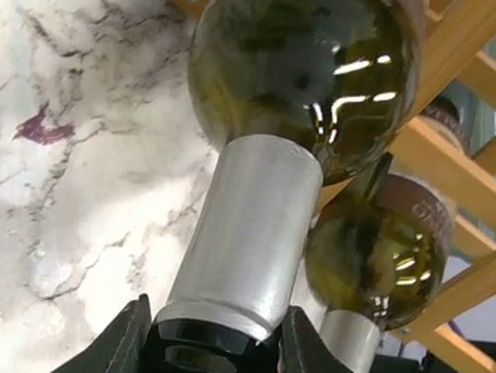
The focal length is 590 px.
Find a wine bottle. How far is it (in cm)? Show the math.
Location: (380, 240)
Opposite edges: (325, 318), (432, 186)
Size in the image = √((432 - 325)² + (318 - 186)²) = 170 px
Physical size ≈ 9.1 cm
Distance = focal length · physical size / size in the image = 590 · 9.1 / 170 = 31.6 cm
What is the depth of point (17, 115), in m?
0.198
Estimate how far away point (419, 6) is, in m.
0.184
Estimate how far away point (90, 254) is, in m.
0.235
